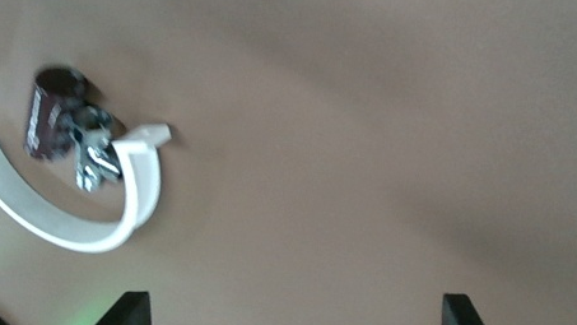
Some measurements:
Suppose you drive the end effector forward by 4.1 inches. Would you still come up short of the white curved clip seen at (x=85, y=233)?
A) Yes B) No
A
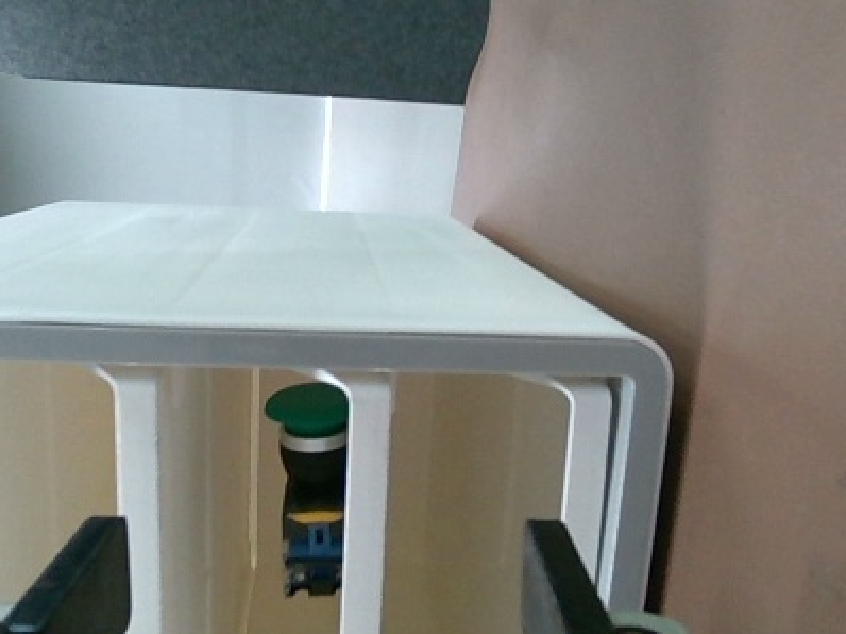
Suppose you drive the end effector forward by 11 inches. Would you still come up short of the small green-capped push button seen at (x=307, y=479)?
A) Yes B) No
B
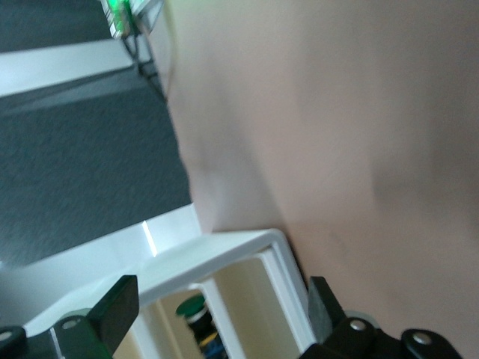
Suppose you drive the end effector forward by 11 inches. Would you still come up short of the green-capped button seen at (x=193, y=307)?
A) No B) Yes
A
